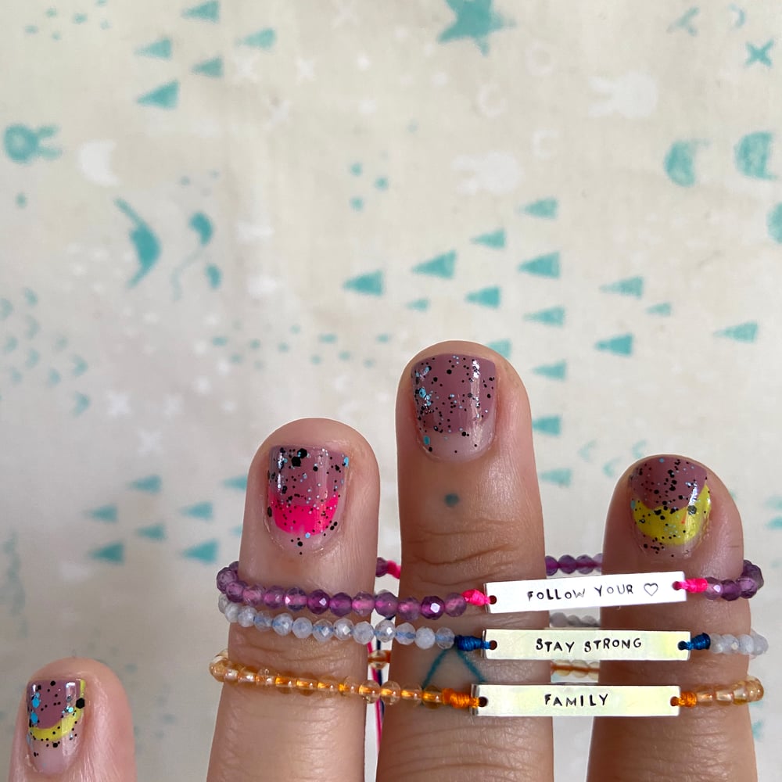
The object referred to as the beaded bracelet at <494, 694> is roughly 7 cm long.
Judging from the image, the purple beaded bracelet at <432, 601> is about 6 cm long.
